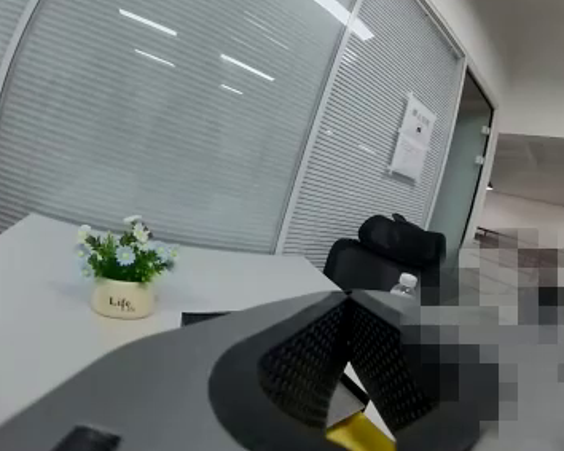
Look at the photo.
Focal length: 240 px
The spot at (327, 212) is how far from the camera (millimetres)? 1122 millimetres
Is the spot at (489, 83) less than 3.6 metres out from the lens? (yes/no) yes
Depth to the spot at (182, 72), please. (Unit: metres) 0.701 metres
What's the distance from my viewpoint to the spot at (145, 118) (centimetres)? 71.5 centimetres
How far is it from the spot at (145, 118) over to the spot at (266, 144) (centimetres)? 43.3 centimetres
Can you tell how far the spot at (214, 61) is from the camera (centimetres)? 72.2 centimetres
